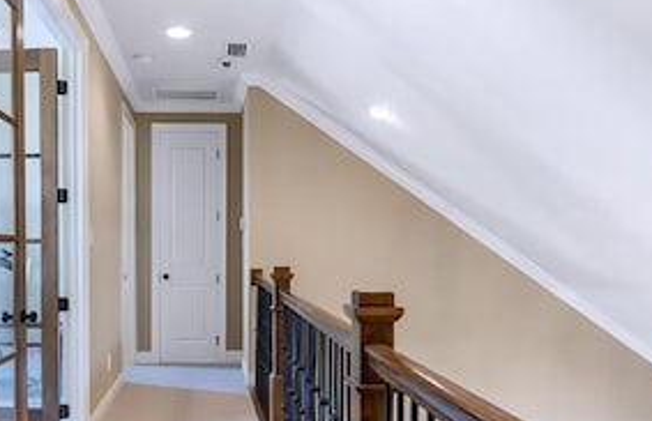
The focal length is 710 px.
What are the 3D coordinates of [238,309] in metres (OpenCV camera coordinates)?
(-0.84, 0.94, 6.62)

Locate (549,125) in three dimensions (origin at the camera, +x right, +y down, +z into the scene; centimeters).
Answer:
(101, -39, 347)

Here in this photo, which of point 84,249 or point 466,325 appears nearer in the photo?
point 84,249

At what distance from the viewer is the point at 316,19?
13.1 ft

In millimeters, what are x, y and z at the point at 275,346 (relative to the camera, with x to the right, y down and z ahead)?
(-282, 734, 3781)

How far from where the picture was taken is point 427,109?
415 centimetres

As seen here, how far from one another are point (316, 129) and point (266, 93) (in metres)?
0.49

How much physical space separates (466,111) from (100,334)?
101 inches

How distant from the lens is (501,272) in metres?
6.03

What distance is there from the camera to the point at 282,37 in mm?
4618

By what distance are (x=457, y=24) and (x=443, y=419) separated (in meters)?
2.27

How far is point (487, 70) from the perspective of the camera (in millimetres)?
3341

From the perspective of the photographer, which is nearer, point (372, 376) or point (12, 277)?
point (372, 376)

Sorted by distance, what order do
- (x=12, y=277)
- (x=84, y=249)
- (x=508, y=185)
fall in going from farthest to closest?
(x=508, y=185) → (x=84, y=249) → (x=12, y=277)

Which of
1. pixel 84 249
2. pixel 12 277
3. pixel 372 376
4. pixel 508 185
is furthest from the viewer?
pixel 508 185

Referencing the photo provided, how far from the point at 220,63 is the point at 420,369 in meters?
4.27

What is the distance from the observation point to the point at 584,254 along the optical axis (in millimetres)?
4868

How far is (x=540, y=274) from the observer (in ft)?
19.8

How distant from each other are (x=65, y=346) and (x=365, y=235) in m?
2.71

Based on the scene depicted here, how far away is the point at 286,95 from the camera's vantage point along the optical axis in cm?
560

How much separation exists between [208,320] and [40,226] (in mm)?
3106

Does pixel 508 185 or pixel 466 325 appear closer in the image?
pixel 508 185

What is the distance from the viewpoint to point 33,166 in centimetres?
356
